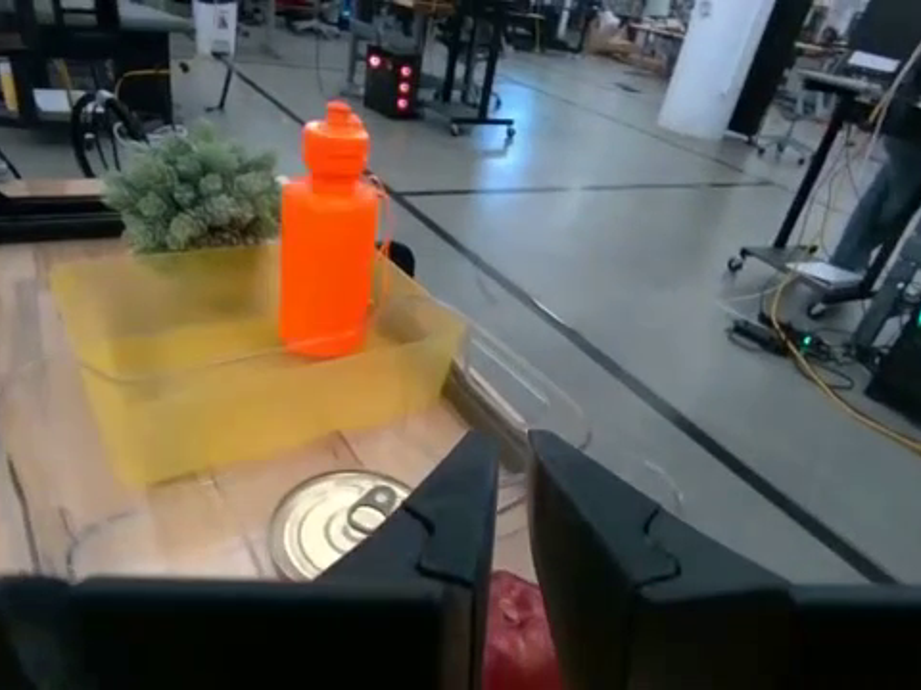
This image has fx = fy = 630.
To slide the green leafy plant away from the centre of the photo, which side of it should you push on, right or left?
Right

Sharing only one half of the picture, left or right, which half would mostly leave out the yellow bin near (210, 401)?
Right

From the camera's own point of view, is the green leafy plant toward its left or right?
Left

